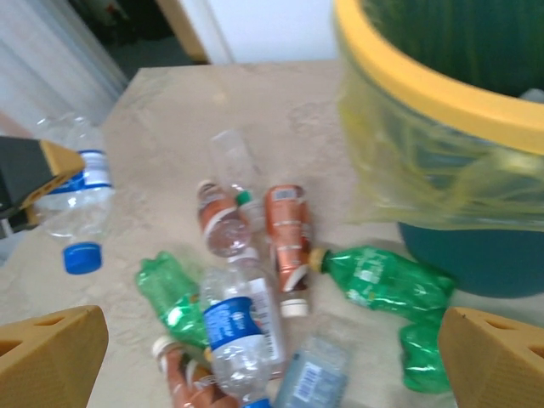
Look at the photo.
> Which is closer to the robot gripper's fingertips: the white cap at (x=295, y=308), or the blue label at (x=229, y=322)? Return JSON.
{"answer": "blue label"}
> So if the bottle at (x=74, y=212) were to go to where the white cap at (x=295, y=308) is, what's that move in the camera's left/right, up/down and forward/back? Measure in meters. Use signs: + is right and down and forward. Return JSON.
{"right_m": 0.207, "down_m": 0.113, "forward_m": 0.082}
